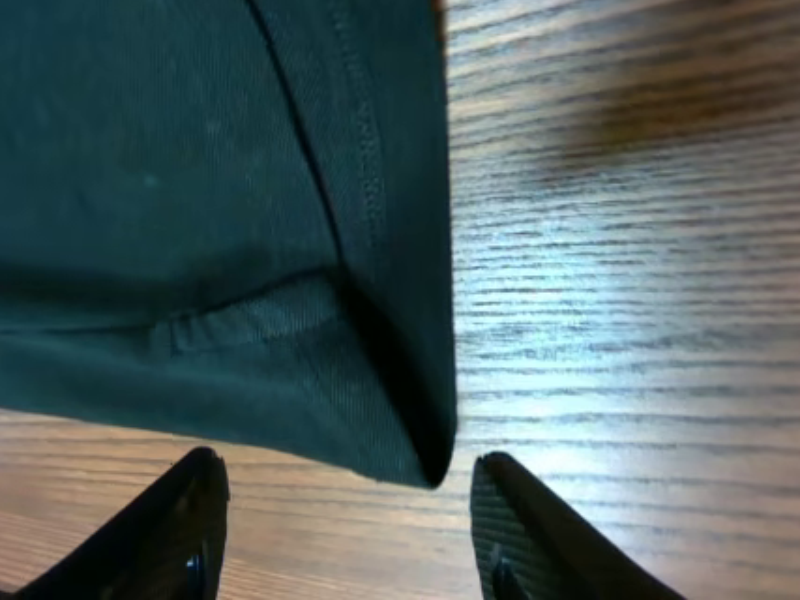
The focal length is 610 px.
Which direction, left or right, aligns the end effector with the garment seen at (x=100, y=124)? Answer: My answer: left.
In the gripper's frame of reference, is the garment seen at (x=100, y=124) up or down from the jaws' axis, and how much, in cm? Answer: Looks like 3.9 cm up.
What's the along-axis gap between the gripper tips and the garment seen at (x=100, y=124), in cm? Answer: Around 7.7 cm forward.
